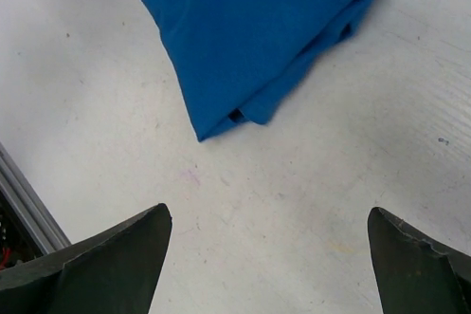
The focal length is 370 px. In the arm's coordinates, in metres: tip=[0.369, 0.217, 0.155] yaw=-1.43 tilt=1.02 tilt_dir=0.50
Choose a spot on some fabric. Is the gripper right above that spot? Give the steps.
Fabric: pixel (246, 12)
Spot straight below the gripper: (369, 203)
Error right in the image ~ -0.084 m
Error up in the image ~ 0.145 m
Image right, in the arm's axes = (cos(yaw), sin(yaw)) = (cos(-1.43), sin(-1.43)) = (0.140, -0.990)
Image up, in the arm's axes = (-sin(yaw), cos(yaw)) = (0.990, 0.140)
Move = error right * image right + error up * image up = -0.084 * (0.140, -0.990) + 0.145 * (0.990, 0.140) = (0.132, 0.103) m
Goal = tip + move = (0.369, 0.217) + (0.132, 0.103) = (0.501, 0.320) m
Length of the move = sqrt(0.132**2 + 0.103**2) = 0.167 m
Lined up (within 0.02 m)? 0.167 >= 0.02, so no
